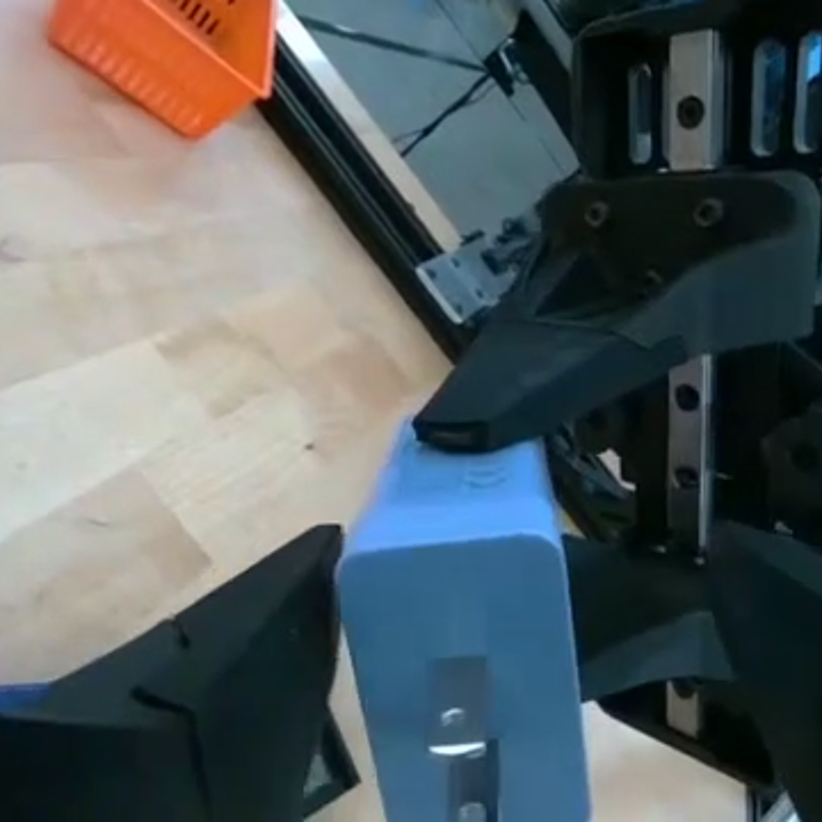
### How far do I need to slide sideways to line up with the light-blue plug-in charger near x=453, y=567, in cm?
left by 1.0 cm

